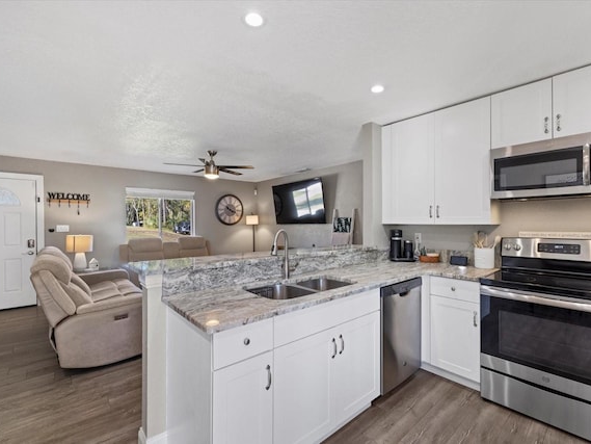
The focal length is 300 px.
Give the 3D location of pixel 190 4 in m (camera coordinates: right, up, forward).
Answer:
(-0.52, 1.08, 1.48)

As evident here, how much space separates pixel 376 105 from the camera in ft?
9.05

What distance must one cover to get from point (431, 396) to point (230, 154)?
13.3ft

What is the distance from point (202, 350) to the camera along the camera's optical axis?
1405 mm

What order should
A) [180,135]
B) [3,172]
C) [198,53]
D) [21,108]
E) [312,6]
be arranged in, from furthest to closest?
[3,172] → [180,135] → [21,108] → [198,53] → [312,6]

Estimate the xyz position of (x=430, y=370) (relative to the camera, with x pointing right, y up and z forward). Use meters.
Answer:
(1.20, -1.32, 2.60)

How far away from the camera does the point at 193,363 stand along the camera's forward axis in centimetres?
149

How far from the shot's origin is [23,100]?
2.64 meters

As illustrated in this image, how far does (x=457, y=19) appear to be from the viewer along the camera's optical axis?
156cm

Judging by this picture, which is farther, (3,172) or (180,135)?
(3,172)

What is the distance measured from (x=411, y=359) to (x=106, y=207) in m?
5.73

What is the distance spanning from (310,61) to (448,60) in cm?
93

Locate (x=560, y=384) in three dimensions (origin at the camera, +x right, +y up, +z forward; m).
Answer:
(1.68, -1.02, 1.83)

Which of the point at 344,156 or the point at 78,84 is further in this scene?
the point at 344,156

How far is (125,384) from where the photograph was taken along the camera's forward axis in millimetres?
2556

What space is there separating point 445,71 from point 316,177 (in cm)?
394

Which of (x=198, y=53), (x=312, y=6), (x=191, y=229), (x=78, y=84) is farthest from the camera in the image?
(x=191, y=229)

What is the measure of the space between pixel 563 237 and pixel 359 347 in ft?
6.09

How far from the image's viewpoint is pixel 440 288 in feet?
8.12

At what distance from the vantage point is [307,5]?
1.47 m

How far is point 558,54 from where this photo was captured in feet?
6.22

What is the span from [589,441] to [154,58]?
364 centimetres

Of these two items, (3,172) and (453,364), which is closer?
(453,364)
